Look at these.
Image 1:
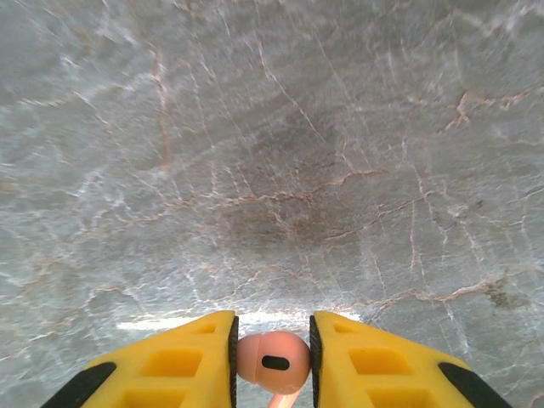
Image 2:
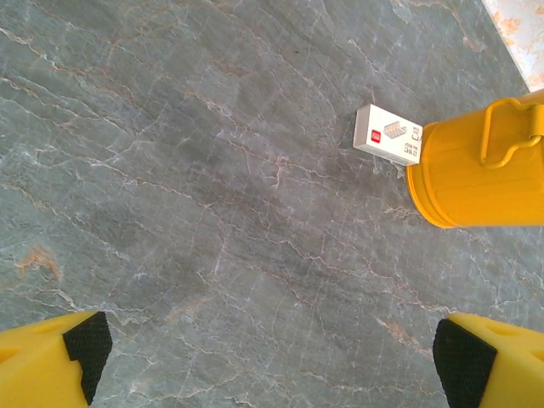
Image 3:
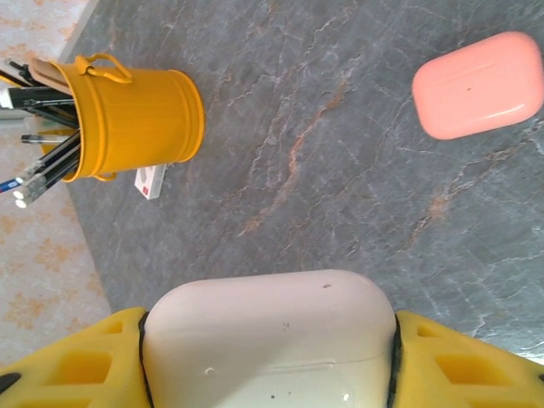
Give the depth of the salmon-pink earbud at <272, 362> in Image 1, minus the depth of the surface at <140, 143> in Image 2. -0.09 m
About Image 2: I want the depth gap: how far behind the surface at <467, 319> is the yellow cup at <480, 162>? Roughly 0.12 m
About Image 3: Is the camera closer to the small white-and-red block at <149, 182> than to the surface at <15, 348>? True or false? True
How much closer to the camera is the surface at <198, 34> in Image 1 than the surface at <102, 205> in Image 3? 0.41 m
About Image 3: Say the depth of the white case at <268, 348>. Roughly 0.07 m
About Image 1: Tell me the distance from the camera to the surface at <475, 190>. Roughly 0.12 m
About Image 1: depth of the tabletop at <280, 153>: Roughly 0.12 m
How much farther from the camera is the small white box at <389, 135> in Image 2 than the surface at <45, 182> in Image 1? 0.12 m
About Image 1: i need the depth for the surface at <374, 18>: Roughly 0.11 m
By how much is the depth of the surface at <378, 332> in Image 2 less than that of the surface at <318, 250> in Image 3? 0.04 m
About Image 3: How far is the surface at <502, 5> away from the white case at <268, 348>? Roughly 0.21 m
